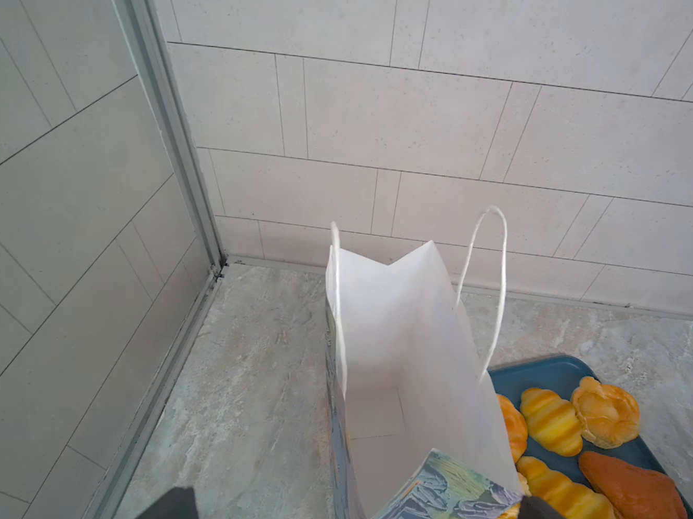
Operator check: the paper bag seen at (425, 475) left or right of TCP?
right
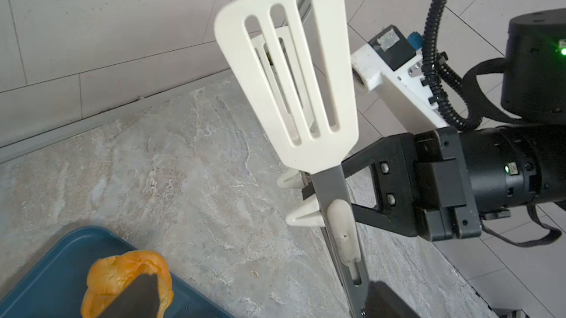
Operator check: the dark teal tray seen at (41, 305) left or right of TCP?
left
